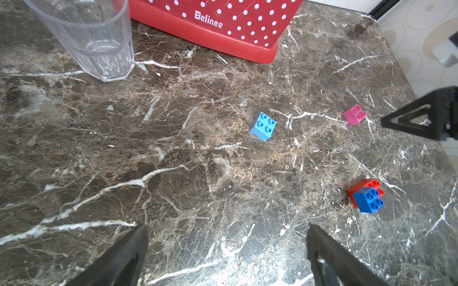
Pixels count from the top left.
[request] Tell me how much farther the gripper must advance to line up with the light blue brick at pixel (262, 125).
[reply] Along the tool axis, the light blue brick at pixel (262, 125) sits beyond the tool tip by 0.183 metres.
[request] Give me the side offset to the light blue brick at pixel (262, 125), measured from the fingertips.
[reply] Compared with the fingertips, the light blue brick at pixel (262, 125) sits off to the side by 0.058 metres right.
